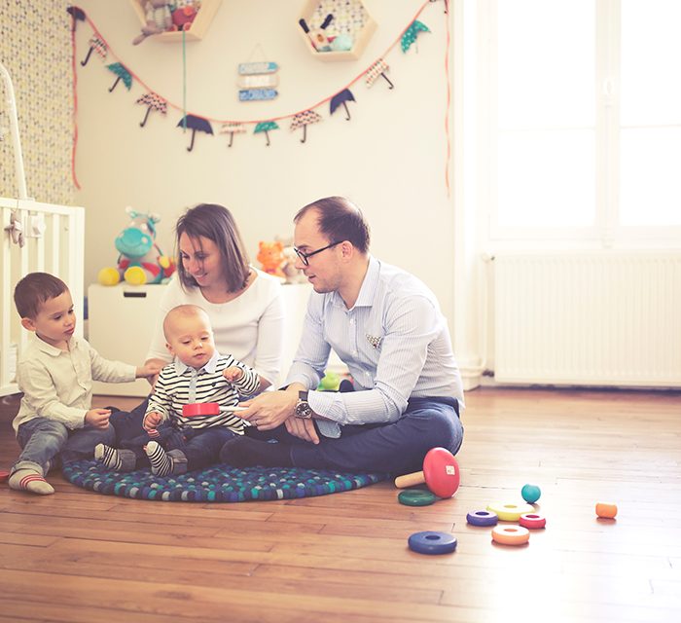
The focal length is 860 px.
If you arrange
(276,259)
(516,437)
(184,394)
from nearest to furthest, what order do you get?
(184,394)
(516,437)
(276,259)

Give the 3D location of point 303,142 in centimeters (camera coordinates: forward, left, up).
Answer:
(395, 17, 77)

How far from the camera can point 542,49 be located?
152 inches

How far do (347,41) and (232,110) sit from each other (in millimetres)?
647

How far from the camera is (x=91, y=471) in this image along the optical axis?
2.13 m

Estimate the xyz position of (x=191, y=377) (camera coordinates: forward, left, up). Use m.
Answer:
(2.20, 0.38, -0.17)

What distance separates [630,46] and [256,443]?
105 inches

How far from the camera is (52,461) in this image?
2.24 m

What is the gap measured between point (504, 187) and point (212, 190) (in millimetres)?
1360

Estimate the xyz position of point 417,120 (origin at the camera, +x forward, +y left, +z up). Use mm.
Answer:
(3816, -341, 843)

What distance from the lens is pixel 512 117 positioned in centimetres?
392

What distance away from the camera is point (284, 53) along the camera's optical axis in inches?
155

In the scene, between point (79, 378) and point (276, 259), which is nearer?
point (79, 378)

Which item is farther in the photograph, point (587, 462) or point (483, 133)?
point (483, 133)

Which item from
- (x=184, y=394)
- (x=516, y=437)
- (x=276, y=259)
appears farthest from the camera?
(x=276, y=259)

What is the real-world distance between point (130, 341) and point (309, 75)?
1439 mm

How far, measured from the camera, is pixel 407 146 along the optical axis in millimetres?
3836

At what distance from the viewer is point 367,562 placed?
59.0 inches

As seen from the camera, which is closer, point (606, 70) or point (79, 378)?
point (79, 378)

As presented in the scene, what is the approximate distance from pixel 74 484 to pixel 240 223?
7.07 ft

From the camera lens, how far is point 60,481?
6.97ft

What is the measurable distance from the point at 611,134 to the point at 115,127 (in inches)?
91.0

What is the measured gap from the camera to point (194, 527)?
5.67ft
